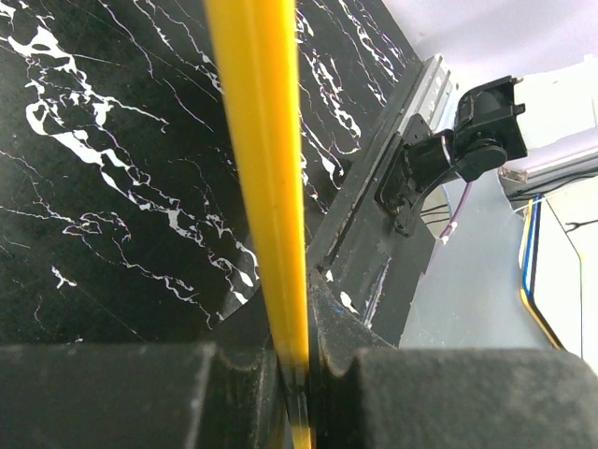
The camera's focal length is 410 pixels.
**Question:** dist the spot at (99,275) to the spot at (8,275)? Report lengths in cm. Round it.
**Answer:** approximately 5 centimeters

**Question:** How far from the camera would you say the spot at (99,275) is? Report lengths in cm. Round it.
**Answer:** approximately 24 centimeters

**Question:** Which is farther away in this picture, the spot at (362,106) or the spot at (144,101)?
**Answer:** the spot at (362,106)

